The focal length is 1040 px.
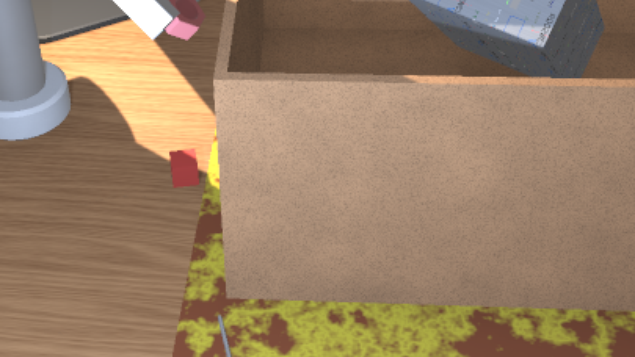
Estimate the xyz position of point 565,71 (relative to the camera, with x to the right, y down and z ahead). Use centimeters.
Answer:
(22.3, -9.7, 95.3)

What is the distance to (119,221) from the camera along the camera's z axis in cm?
91.1

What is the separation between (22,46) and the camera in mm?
948

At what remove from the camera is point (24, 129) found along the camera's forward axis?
0.980m

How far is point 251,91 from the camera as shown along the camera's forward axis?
2.318ft

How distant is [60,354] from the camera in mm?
800

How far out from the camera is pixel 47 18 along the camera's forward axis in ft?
3.723

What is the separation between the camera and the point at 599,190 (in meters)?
0.761

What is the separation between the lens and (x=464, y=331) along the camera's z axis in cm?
82.7

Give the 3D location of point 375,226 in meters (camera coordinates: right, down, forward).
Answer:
(0.043, 0.036, 0.789)

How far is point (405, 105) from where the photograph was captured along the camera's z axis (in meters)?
0.713
